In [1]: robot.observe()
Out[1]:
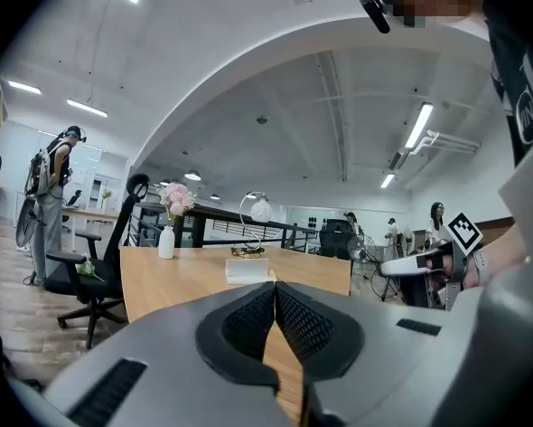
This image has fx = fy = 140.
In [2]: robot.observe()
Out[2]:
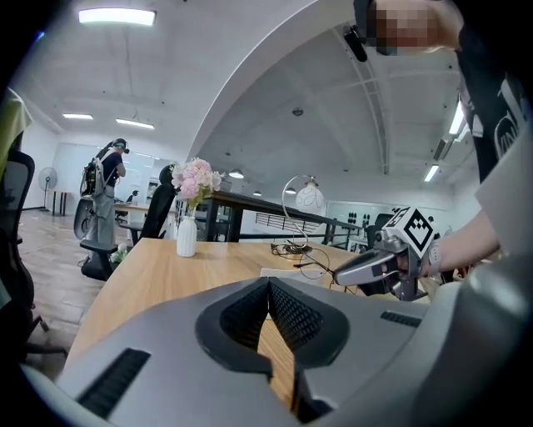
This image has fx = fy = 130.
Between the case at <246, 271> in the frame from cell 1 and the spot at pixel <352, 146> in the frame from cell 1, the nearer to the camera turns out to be the case at <246, 271> in the frame from cell 1.
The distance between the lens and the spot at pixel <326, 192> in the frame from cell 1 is 17.4 ft.
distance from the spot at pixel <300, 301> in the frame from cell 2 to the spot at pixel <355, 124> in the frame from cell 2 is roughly 12.5 ft
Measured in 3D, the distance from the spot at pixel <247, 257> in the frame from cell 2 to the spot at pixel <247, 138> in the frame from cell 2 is 13.1 ft.
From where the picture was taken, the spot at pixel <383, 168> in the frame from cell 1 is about 12.5 ft away.
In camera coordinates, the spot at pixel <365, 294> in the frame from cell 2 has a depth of 0.6 ft.
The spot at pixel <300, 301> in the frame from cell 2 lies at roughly 0.2 ft from the camera.
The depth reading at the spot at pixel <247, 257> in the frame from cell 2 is 1.5 ft.
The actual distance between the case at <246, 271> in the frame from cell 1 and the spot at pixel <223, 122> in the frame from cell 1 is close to 12.0 ft.
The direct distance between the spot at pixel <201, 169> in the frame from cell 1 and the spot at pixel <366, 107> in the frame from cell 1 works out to 19.1 ft.
